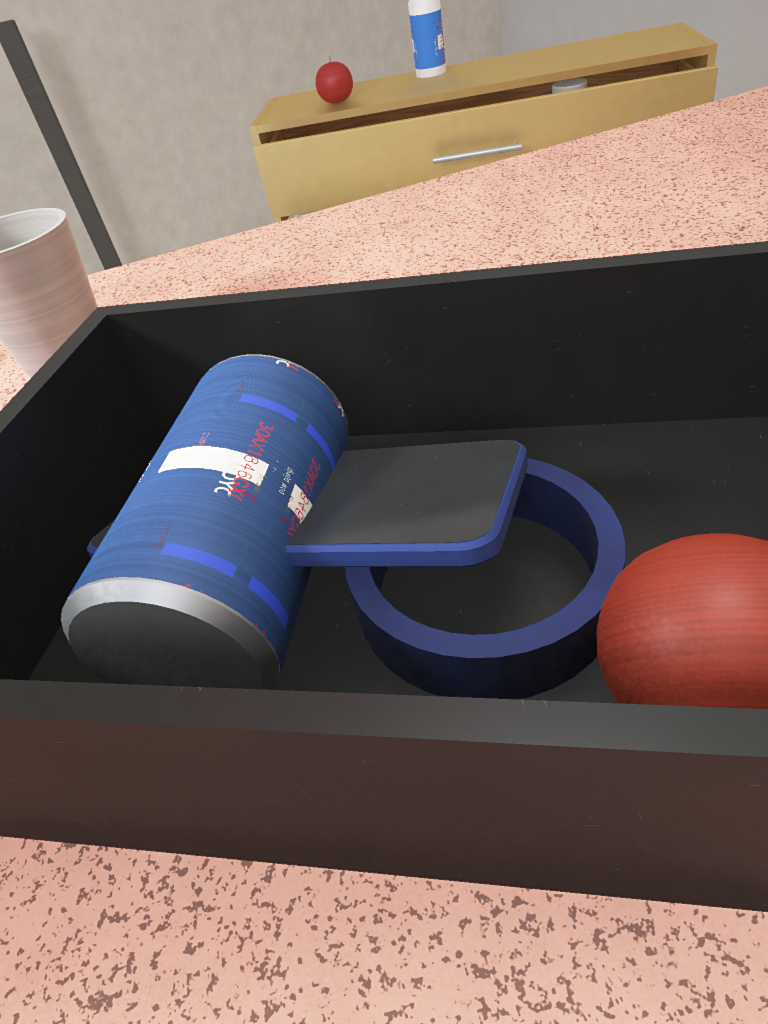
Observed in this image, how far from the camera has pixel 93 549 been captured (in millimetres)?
240

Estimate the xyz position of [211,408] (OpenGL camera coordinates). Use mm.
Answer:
(-60, 36, -235)

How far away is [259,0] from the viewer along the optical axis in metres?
2.696

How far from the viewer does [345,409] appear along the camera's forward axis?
31.3 cm

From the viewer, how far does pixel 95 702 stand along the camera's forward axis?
14.4 centimetres

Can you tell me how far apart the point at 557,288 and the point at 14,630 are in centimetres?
23.6

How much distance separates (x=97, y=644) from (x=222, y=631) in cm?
4.3

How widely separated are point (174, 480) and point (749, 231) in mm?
391

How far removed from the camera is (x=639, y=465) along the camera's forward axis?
0.901 ft

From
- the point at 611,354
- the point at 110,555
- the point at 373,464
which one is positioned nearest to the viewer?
the point at 110,555

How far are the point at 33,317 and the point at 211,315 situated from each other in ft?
0.470

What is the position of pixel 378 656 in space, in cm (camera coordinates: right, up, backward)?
(-0.2, -4.9, -22.6)

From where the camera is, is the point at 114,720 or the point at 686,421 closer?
the point at 114,720

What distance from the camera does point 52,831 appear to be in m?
0.196

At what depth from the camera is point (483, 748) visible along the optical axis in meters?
0.125

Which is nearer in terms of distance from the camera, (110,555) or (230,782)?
(230,782)

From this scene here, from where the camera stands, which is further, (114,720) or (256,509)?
(256,509)

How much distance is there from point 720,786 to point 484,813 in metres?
0.048

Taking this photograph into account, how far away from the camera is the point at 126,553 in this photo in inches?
7.37

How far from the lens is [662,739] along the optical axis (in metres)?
0.118

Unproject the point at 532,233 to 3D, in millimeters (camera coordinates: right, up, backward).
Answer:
(103, 193, -467)

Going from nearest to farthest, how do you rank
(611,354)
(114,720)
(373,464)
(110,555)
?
(114,720), (110,555), (373,464), (611,354)

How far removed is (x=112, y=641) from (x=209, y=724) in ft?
0.240
